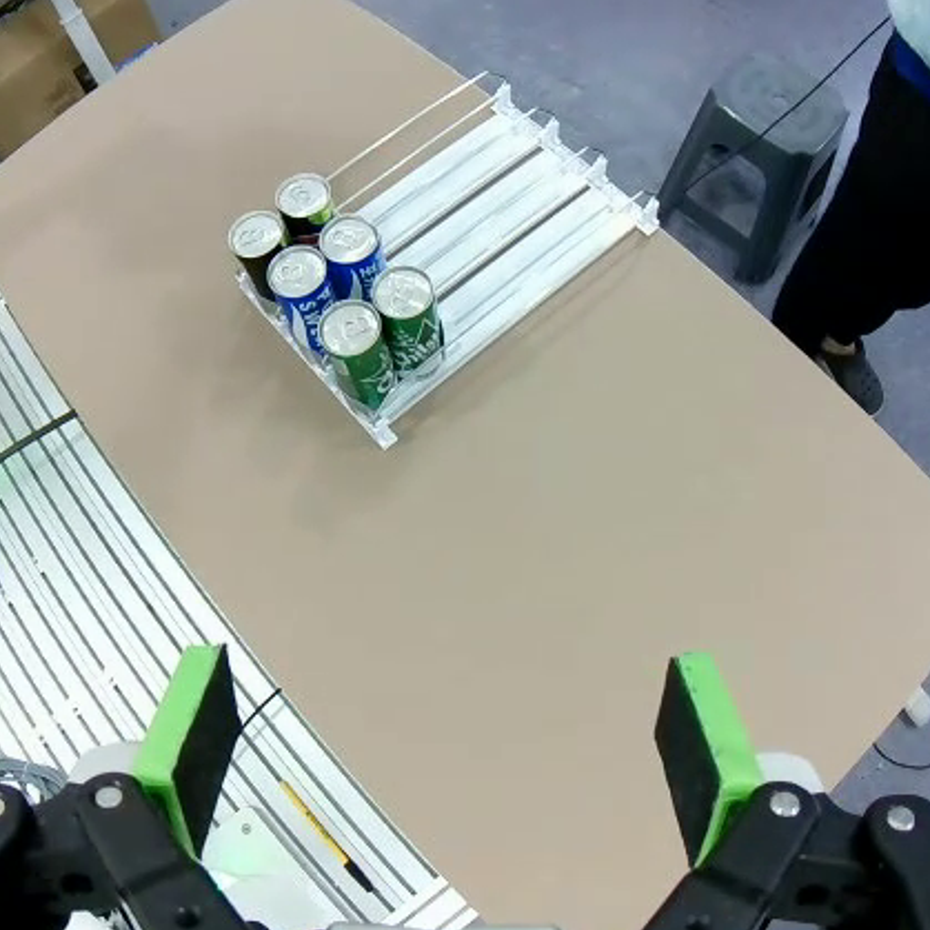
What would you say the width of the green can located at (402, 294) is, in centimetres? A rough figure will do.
About 5 cm.
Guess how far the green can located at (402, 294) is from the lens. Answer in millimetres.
About 648 mm.
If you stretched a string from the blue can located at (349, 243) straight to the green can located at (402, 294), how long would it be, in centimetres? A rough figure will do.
About 7 cm.
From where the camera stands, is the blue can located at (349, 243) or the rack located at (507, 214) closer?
The blue can.
